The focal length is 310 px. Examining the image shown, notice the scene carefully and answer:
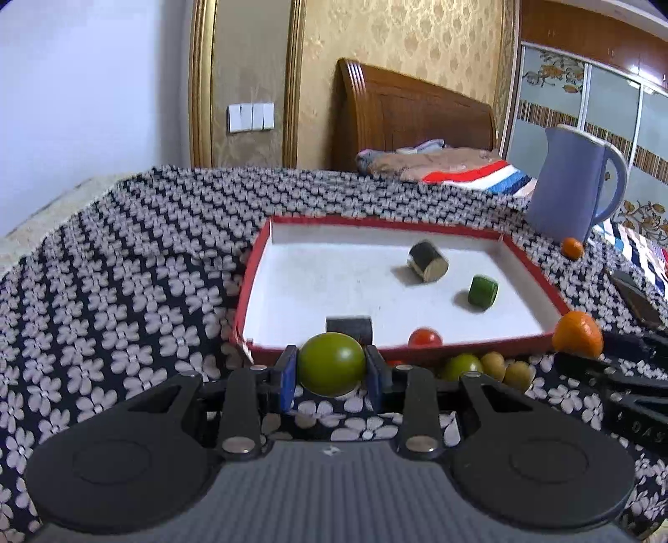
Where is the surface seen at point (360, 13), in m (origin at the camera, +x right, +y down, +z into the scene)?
(0.136, -1.175, 1.015)

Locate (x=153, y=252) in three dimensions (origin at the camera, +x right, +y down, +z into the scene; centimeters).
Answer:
(-21.9, -3.1, 34.3)

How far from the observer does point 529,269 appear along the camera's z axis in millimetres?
330

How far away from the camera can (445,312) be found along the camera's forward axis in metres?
0.293

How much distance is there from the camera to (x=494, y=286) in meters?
0.287

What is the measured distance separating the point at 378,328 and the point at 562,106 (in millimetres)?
3760

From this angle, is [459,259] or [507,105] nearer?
[459,259]

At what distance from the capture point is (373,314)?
28.3 cm

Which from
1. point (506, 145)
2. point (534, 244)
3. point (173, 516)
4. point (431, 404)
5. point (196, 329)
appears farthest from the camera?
point (506, 145)

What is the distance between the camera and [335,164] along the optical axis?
130.0 cm

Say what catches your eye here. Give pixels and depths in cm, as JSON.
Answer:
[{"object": "green tomato", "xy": [331, 364], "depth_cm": 13.3}, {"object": "red tomato", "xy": [426, 336], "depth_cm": 23.4}, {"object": "orange", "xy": [578, 333], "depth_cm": 15.8}]

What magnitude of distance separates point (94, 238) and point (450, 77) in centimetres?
215.0

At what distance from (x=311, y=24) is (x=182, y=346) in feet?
4.067

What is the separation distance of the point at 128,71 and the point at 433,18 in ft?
5.435

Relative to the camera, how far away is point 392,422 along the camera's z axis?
0.177m

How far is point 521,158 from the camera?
2.892m

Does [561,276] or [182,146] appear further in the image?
[182,146]

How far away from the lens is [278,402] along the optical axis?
0.098 m
